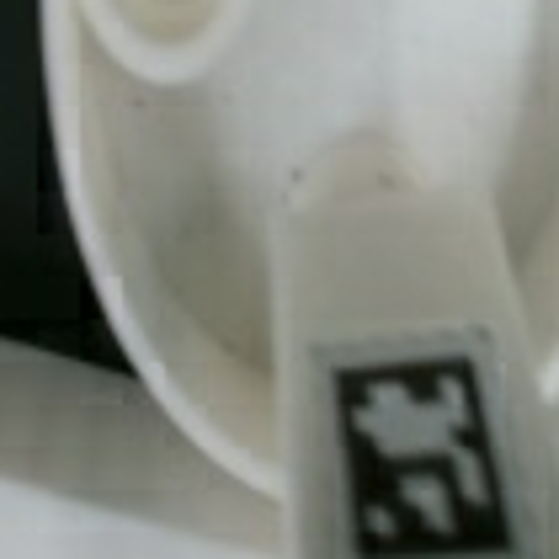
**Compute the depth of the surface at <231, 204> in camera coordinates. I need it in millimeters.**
162 millimeters

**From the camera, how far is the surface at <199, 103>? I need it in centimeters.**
15.7 centimeters

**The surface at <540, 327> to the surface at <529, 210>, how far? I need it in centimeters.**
1.4 centimeters

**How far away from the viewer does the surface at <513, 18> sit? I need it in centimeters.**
15.6 centimeters

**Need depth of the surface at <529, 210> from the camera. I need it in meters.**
0.167 meters

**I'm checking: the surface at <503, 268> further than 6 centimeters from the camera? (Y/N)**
Y

